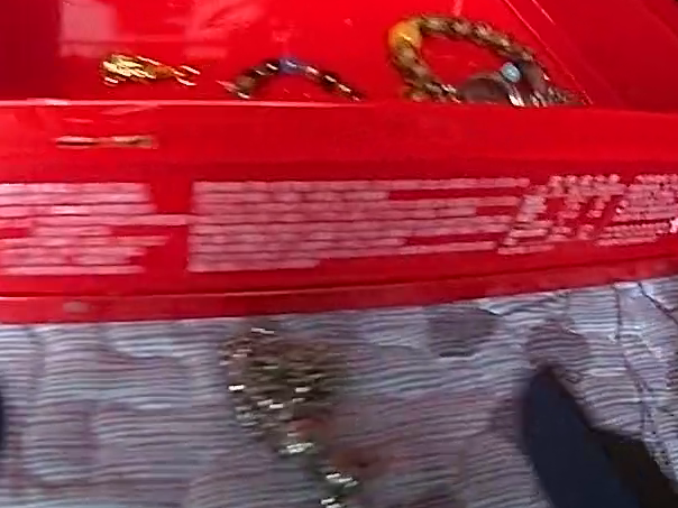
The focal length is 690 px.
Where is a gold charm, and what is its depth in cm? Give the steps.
Pixel: (120, 65)
Edge pixels: (101, 70), (197, 70)
Span in the image = 197 - 101 = 96 px
Real span ≈ 3.6 cm
Depth = focal length × real span / span in the image = 690 × 3.6 / 96 = 25.9 cm
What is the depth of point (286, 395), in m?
0.16
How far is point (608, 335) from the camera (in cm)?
19.0
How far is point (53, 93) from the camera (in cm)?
23.5
